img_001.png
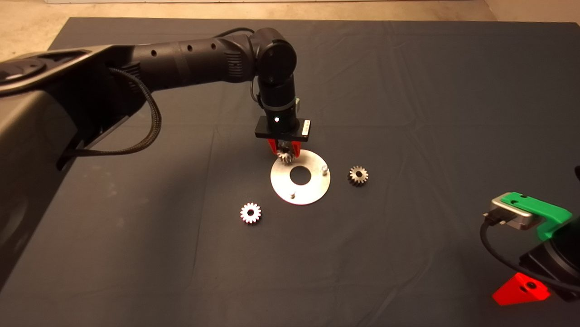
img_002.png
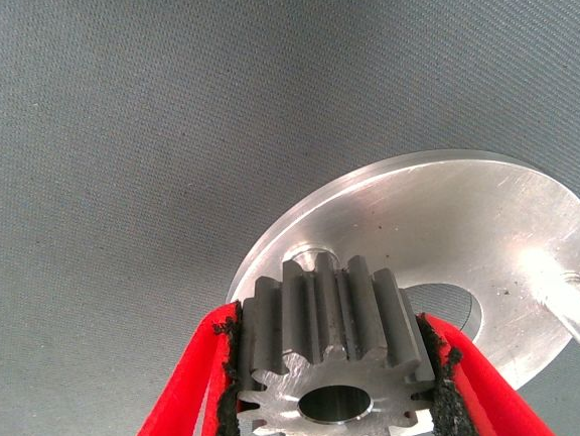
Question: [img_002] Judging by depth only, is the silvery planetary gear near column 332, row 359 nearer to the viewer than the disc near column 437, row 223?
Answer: yep

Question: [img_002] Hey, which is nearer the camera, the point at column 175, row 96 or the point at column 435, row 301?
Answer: the point at column 175, row 96

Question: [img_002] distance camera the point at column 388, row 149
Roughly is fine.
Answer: 108 millimetres

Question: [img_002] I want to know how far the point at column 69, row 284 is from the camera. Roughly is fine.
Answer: 117 millimetres

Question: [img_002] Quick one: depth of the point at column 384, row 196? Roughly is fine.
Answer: 107 millimetres

